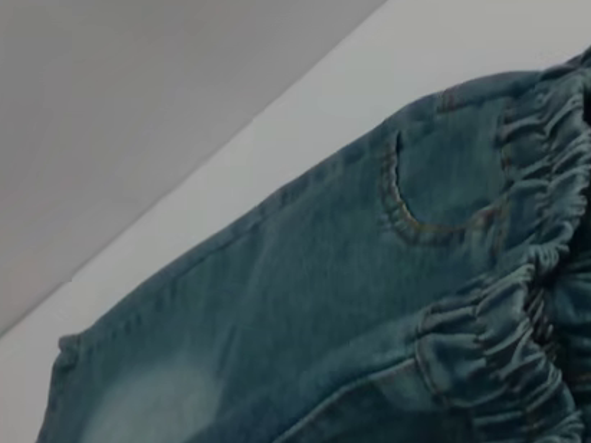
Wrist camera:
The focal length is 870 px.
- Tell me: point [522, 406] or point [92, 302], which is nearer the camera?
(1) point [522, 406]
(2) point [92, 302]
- 1
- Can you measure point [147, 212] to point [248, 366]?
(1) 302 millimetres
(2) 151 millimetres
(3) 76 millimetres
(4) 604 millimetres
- 1
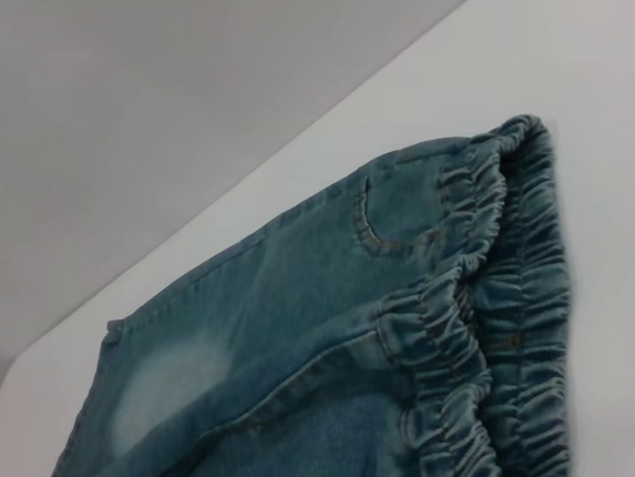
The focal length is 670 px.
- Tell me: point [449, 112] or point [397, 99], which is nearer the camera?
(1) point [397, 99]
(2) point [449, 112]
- 2
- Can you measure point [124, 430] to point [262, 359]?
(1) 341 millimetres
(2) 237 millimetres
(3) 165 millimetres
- 2
